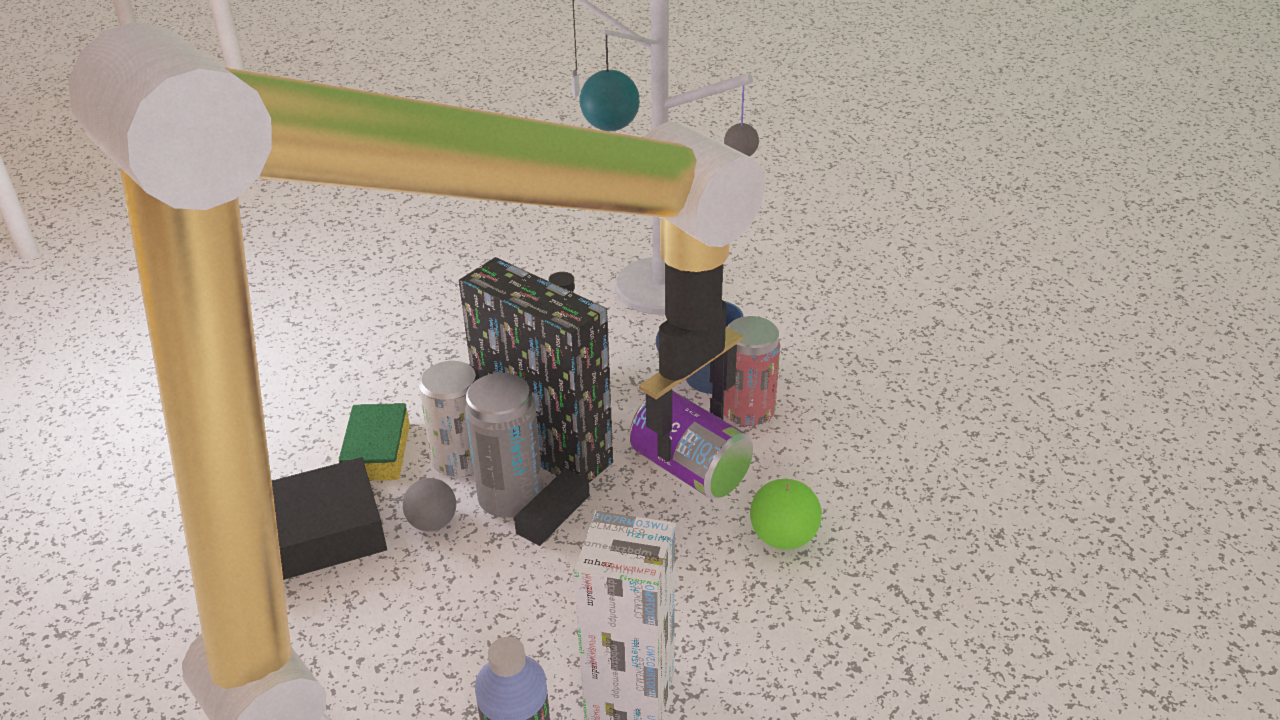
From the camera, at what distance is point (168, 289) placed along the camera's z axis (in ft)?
2.23

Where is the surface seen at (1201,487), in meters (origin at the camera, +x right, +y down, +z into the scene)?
(0.620, 0.141, 1.263)

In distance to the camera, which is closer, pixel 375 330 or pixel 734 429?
pixel 734 429

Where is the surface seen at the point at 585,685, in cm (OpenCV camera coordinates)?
(-4.8, 28.5, 100.3)

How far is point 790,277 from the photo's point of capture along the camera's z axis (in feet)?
5.24

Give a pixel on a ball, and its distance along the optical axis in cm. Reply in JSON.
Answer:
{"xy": [609, 100], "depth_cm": 123.0}

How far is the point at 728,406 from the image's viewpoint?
52.88 inches

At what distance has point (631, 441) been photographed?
3.861 feet

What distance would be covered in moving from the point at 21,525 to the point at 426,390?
1.533 ft

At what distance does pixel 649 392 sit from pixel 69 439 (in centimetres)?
74.3

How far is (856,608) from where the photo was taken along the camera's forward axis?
1.14 m

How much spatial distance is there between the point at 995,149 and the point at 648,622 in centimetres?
124.9

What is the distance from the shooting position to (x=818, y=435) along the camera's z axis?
1339 millimetres

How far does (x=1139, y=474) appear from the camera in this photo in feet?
4.20

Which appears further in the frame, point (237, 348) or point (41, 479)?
point (41, 479)

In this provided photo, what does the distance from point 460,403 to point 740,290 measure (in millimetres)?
503

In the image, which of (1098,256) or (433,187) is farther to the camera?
(1098,256)

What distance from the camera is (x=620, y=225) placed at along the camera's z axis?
1713 mm
